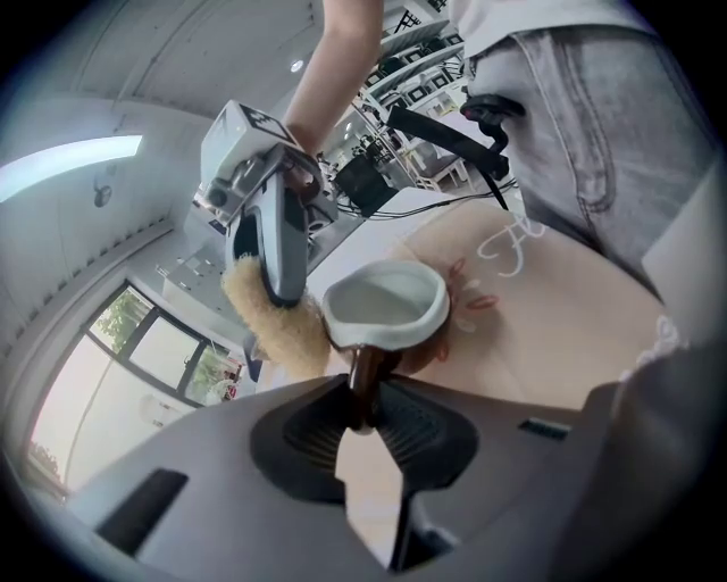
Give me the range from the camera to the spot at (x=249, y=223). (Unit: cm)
13.5 centimeters, roughly.
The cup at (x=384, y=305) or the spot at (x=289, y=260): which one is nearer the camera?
The spot at (x=289, y=260) is closer.
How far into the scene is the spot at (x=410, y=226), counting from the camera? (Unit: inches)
I'd estimate 11.8 inches.
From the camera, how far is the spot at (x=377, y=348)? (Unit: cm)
That's 10.0 centimeters.
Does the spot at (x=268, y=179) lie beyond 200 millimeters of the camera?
no
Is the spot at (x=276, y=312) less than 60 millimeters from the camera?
no
